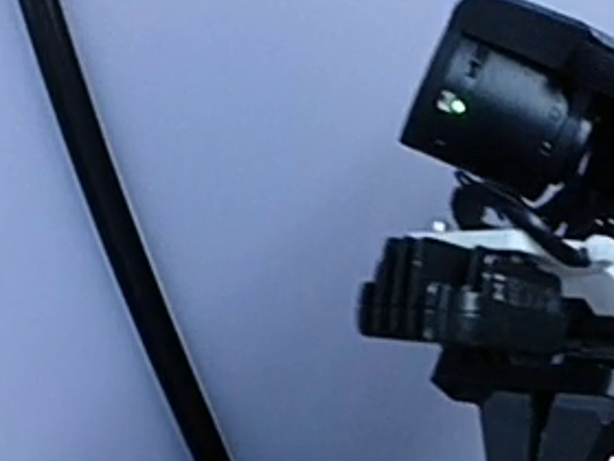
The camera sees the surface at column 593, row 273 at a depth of 20.8 centimetres.
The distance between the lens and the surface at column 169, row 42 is 69.1 centimetres.
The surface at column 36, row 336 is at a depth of 68.7 centimetres.
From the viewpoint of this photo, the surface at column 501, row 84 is 25.5 centimetres away.
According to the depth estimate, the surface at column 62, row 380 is 70.6 centimetres from the camera.
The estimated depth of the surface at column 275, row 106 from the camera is 66.6 centimetres.
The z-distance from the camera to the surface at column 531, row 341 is 16.9 centimetres.
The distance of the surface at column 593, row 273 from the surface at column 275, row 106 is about 48.7 centimetres.
